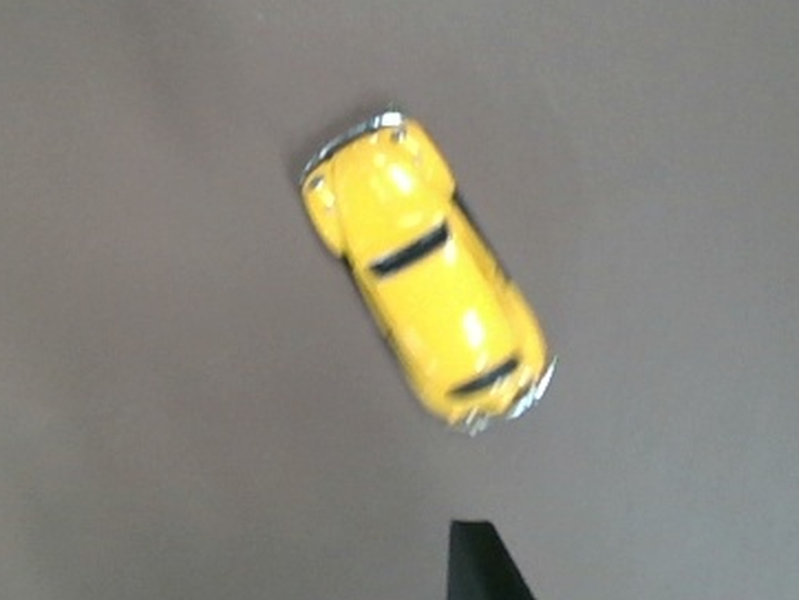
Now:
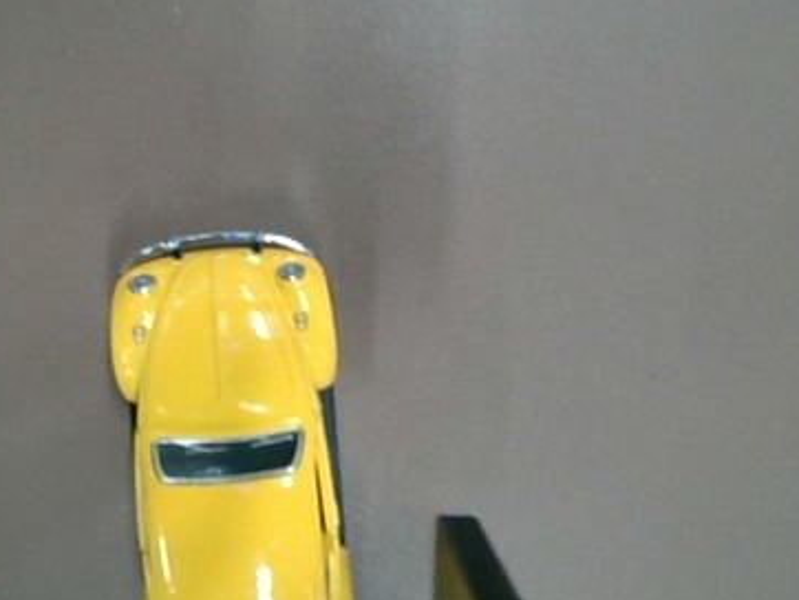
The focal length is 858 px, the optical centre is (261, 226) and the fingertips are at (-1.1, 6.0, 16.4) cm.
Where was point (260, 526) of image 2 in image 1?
[447, 284]
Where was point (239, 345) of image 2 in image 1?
[388, 190]
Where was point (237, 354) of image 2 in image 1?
[389, 196]
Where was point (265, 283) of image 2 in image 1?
[387, 148]
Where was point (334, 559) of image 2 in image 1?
[504, 289]
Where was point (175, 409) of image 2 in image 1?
[369, 242]
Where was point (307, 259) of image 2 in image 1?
[405, 123]
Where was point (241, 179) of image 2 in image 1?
[345, 96]
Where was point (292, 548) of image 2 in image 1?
[472, 290]
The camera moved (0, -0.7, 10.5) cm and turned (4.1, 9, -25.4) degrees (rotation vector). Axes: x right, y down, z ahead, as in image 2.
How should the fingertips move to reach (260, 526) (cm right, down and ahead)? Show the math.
Same point in image 1: (447, 284)
Lens distortion: small
Corrected for the turn = (447, 284) rotated by (-4.1, -9, 25.4) degrees = (259, 387)
Shift in y = 387 - 526 = -139 px
Pixels from centre = 387 - 226 = 161 px
Depth = (focal length * move down - pixels from centre * move ahead) / shift = (858 * (-0.7) - 161 * 10.5) / (-139) = (-600.6 - 1690.5) / (-139) = -2291.1 / (-139) = 16.5 cm
Right of the camera = (x - centre x) * depth / focal length = (260 - 261) * 16.5 / 858 = 0.0 cm
Down from the camera = (y - centre y) * depth / focal length = (526 - 226) * 16.5 / 858 = 5.8 cm
Offset = (right, down, depth) - fingertips = (0.0, 5.8, 16.5) - (-1.1, 6.0, 16.4) = (1.1, -0.2, 0.1) cm
Would closing now pinch that exact spot? yes
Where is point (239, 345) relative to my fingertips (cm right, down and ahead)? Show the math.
Same point in image 1: (388, 190)
Lens distortion: small
Corrected for the turn = (388, 190) rotated by (-4.1, -9, 25.4) degrees = (246, 278)
Shift in y = 278 - 345 = -67 px
Pixels from centre = 278 - 226 = 52 px
Depth = (focal length * move down - pixels from centre * move ahead) / shift = (858 * (-0.7) - 52 * 10.5) / (-67) = (-600.6 - 546) / (-67) = -1146.6 / (-67) = 17.1 cm
Right of the camera = (x - centre x) * depth / focal length = (239 - 261) * 17.1 / 858 = -0.4 cm
Down from the camera = (y - centre y) * depth / focal length = (345 - 226) * 17.1 / 858 = 2.4 cm
Offset = (right, down, depth) - fingertips = (-0.4, 2.4, 17.1) - (-1.1, 6.0, 16.4) = (0.7, -3.6, 0.7) cm
Would closing now pinch that exact spot? no
